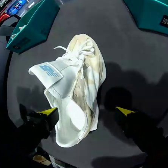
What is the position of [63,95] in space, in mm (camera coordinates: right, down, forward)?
(-26, 15, 99)

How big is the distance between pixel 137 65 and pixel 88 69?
0.15 metres

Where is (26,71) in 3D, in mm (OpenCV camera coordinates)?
(-326, -68, 359)

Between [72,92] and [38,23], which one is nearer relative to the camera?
[72,92]

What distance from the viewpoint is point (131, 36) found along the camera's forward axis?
18.9cm

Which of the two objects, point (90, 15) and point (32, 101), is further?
point (32, 101)

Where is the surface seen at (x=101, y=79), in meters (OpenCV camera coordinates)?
(0.044, -0.012, 0.191)

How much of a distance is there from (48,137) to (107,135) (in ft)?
0.85

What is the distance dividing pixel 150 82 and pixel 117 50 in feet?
0.45

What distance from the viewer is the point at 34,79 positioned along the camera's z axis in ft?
1.06

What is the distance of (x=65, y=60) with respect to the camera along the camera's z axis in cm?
13.9

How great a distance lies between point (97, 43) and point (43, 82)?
0.702ft

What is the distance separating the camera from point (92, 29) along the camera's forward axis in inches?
9.35

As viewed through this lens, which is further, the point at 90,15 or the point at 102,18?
the point at 90,15

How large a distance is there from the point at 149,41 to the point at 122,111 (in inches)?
10.02

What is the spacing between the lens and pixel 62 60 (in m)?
0.13

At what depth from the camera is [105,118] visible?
205 mm

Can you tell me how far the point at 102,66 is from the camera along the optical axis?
18.8cm

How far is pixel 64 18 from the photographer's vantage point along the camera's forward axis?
11.70 inches

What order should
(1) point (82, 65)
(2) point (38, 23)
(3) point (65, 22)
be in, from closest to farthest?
(1) point (82, 65)
(2) point (38, 23)
(3) point (65, 22)

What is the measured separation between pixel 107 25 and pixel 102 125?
335mm

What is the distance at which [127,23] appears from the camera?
19.2 cm

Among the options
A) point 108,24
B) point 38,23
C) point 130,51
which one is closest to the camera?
point 130,51
